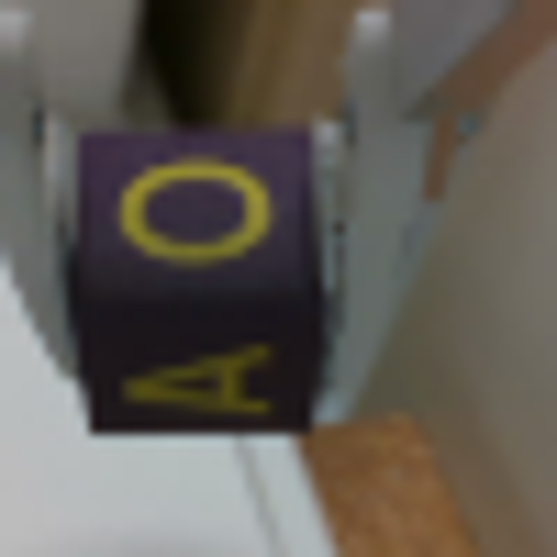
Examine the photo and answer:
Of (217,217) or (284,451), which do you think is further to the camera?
(284,451)

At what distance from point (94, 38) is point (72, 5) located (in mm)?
14

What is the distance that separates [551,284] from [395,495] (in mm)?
93

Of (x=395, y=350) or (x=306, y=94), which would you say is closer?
(x=306, y=94)

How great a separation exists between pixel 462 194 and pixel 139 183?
0.209 metres

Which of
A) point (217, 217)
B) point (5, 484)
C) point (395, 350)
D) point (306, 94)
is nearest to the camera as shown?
point (217, 217)

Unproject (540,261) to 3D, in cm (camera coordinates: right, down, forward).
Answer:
(7.9, -0.5, 35.8)

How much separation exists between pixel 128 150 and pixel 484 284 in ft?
0.662

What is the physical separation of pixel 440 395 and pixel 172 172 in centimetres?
22.6

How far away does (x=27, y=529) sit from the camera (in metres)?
0.248

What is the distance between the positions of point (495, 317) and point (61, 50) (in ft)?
0.526

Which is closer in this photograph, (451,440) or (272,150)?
(272,150)

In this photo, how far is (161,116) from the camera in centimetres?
34.8

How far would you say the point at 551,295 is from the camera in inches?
13.90

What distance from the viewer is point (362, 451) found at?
40.4 centimetres

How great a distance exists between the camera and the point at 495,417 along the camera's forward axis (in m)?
0.379

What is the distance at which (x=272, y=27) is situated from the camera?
30.7 cm

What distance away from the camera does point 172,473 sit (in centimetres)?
26.5

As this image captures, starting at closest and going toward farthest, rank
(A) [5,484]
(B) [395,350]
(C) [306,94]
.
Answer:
(A) [5,484]
(C) [306,94]
(B) [395,350]

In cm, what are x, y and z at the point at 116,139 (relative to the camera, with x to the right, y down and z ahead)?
(-2.9, -2.5, 20.9)

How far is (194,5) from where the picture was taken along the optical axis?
13.51 inches

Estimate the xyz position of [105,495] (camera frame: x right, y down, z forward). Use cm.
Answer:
(-3.8, 4.8, 25.7)

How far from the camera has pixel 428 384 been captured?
0.418 meters
